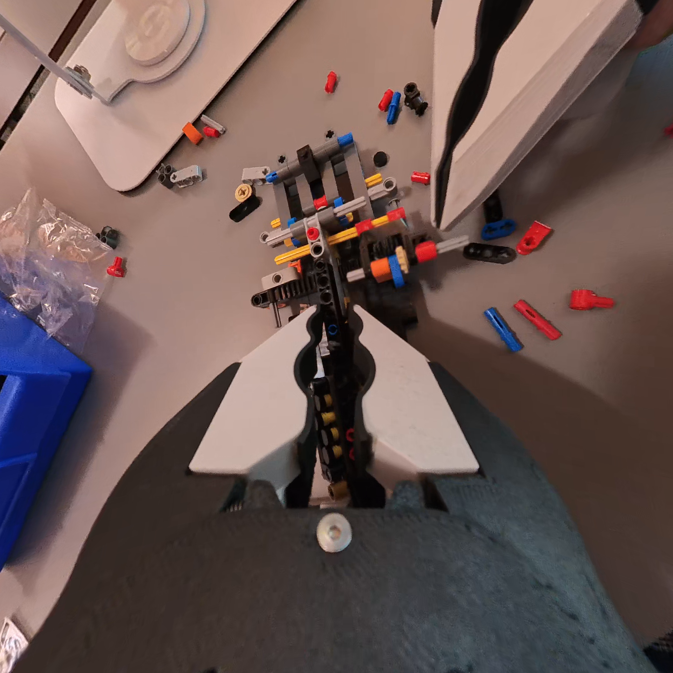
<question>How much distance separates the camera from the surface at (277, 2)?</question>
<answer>0.198 metres</answer>
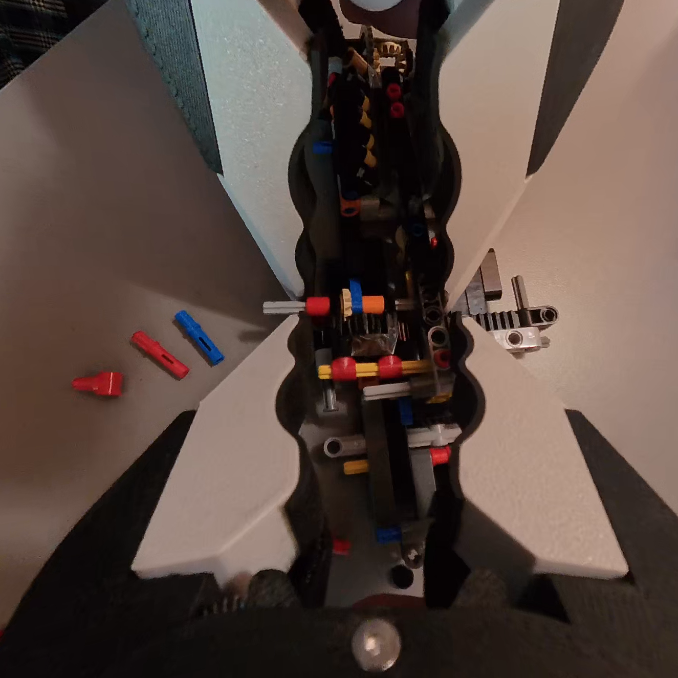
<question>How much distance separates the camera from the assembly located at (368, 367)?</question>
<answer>0.143 metres</answer>
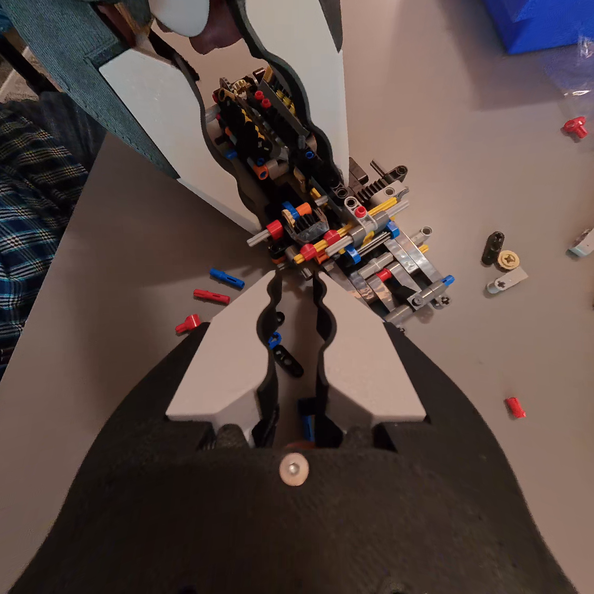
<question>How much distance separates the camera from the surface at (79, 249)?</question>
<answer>0.178 metres</answer>
